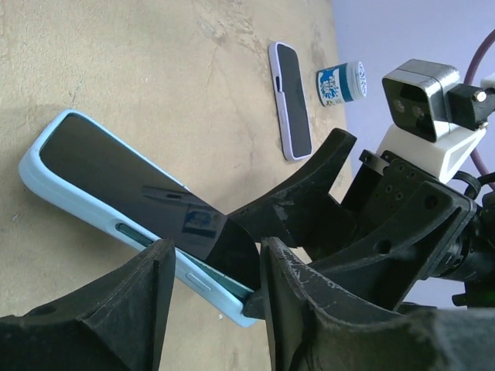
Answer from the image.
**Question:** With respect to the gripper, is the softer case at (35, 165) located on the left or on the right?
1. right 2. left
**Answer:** 2. left

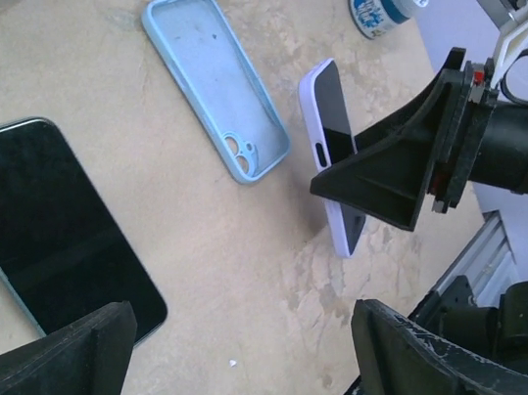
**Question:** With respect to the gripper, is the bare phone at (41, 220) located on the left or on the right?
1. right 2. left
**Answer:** 2. left

